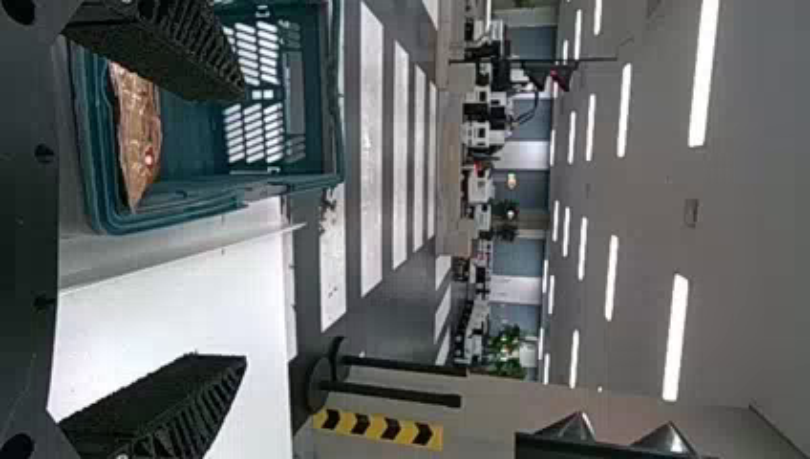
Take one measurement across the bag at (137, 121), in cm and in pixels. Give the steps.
Physical span ≈ 6.0 cm
Edges: (132, 73), (146, 190)
Apparent span = √((146 - 132)² + (190 - 73)²) = 118 px
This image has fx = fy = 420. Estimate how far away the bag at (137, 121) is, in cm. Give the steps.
Distance from the camera = focal length × physical span / apparent span = 420 × 6.0 / 118 = 21.4 cm
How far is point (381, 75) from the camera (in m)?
3.539
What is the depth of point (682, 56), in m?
4.023
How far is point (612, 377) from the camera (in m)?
5.716
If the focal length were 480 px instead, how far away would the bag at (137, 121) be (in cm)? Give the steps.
Distance from the camera = focal length × physical span / apparent span = 480 × 6.0 / 118 = 24.4 cm
